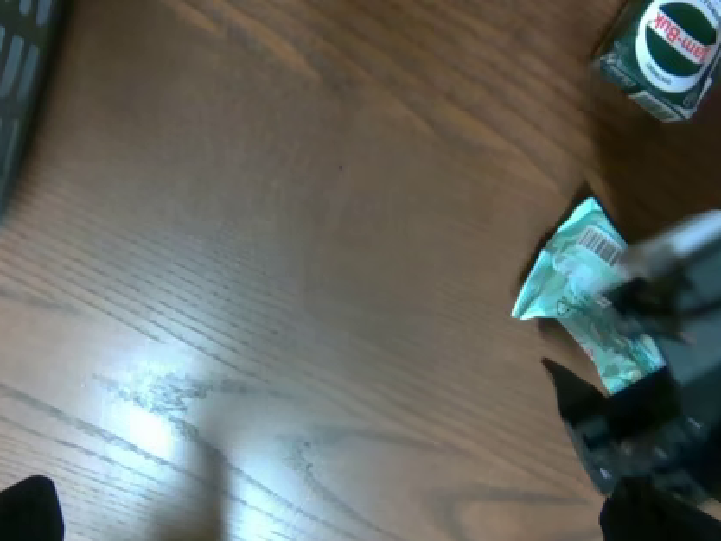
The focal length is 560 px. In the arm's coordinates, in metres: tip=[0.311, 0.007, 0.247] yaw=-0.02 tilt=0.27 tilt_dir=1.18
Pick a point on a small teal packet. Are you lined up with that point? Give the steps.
Small teal packet: at (574, 273)
Where the gripper would land: (284, 282)
Gap right in the image ≈ 0.182 m
Gap up in the image ≈ 0.007 m
Image right, in the arm's axes = (cos(yaw), sin(yaw)) = (cos(-0.02), sin(-0.02)) = (1.000, -0.020)
Image up, in the arm's axes = (-sin(yaw), cos(yaw)) = (0.020, 1.000)
Move = gap right × image right + gap up × image up = 0.182 × (1.000, -0.020) + 0.007 × (0.020, 1.000) = (0.182, 0.003) m
Target = tip + move = (0.311, 0.007) + (0.182, 0.003) = (0.493, 0.010) m
Length of the move = √(0.182² + 0.003²) = 0.182 m
Lined up (within 0.02 m)? 0.182 ≥ 0.02, so no
